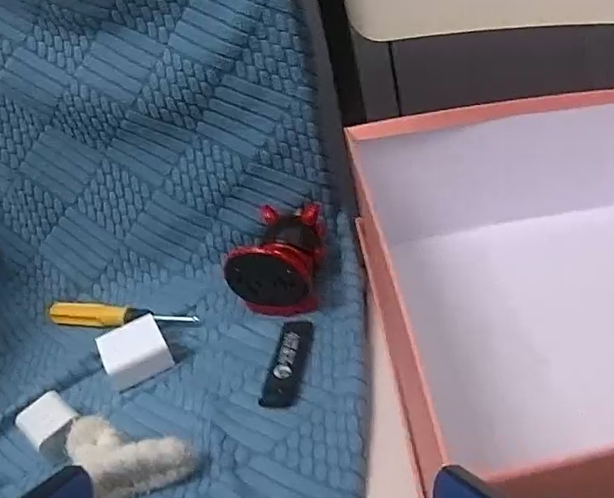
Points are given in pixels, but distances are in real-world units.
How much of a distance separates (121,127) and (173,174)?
0.058m

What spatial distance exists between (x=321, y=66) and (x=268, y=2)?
0.062m

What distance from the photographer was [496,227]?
1.685 ft

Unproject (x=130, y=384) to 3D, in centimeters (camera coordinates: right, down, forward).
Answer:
(-13.7, 10.4, 45.3)

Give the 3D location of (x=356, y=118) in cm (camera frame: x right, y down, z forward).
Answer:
(3.8, -10.0, 45.6)

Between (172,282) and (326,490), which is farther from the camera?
(172,282)

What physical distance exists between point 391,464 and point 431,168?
241 mm

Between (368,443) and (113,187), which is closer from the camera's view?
(368,443)

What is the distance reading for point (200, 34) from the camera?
0.433 metres

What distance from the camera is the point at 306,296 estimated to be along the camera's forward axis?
1.519 feet

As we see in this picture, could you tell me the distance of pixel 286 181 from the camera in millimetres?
486

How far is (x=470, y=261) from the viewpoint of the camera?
486mm

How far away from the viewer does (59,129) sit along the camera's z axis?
1.555 feet

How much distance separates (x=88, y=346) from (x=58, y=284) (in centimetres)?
6.7

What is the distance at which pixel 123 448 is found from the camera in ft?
1.165

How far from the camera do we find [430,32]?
0.421m

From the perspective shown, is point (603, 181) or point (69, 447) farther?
point (603, 181)

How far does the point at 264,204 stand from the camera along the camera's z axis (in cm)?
49.4

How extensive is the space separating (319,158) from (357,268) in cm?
9.3

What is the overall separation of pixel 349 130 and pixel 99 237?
23.3cm

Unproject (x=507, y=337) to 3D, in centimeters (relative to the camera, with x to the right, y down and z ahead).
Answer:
(14.3, 6.0, 41.4)
